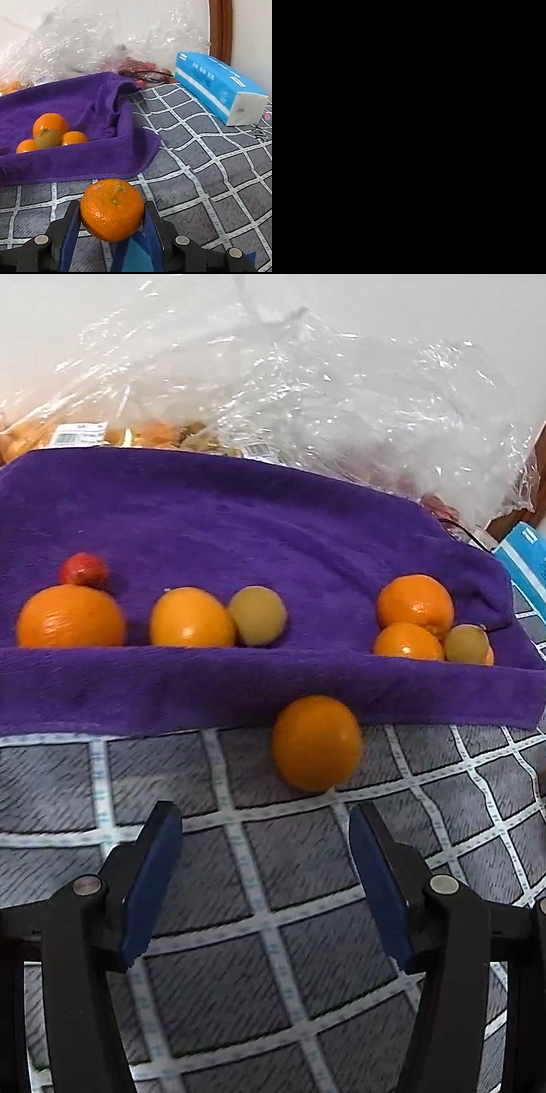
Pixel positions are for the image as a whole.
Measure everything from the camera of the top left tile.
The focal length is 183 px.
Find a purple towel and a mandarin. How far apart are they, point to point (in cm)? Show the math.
Purple towel: at (37, 111), depth ≈ 29.0 cm
Mandarin: at (112, 210), depth ≈ 10.1 cm
Offset in the image plane ≈ 17.0 cm
Depth offset = 29.0 - 10.1 = 18.9 cm
Straight-line distance = √(offset in the image plane² + depth offset²) = √(17.0² + 18.9²) = 25.4 cm
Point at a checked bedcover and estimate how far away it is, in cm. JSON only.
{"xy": [242, 194], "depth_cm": 13.4}
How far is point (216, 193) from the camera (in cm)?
14.0
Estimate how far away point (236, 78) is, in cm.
18.9
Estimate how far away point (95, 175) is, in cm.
16.9
